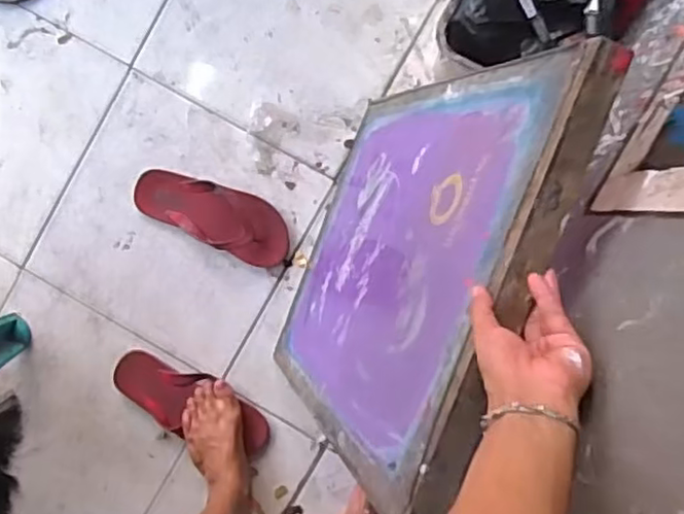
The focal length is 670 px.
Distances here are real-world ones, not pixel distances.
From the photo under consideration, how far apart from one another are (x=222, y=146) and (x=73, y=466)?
0.598m

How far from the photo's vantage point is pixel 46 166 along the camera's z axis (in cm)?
104.5

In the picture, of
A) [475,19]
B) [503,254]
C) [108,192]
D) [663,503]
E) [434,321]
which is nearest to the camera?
[663,503]

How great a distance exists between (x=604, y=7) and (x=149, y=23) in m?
0.653

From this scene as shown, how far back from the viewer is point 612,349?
1.832 ft

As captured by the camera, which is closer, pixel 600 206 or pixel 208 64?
pixel 600 206

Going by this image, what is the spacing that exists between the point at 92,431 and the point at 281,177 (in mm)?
534

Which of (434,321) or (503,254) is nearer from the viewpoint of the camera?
(503,254)

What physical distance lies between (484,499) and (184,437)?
0.761 metres

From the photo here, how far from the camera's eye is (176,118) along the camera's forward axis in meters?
1.073

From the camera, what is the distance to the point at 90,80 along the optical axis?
103.5 centimetres

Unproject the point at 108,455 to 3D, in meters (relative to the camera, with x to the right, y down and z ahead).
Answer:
(-0.400, 0.337, 1.101)

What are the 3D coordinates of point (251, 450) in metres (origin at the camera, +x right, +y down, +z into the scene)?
(-0.157, 0.315, 1.113)

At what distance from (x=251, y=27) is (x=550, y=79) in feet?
1.923

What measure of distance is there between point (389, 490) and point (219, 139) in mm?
650

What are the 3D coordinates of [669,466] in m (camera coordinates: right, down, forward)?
(0.182, 0.119, 0.447)

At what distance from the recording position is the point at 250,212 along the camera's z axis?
105.8 cm

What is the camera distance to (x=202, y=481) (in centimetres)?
113.3

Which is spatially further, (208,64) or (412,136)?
(208,64)

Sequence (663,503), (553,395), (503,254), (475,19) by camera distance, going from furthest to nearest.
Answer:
(475,19) > (503,254) > (553,395) > (663,503)

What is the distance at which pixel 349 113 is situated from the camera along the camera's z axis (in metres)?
1.101

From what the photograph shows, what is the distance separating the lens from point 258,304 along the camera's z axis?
111.5 centimetres

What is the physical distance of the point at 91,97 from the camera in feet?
3.416
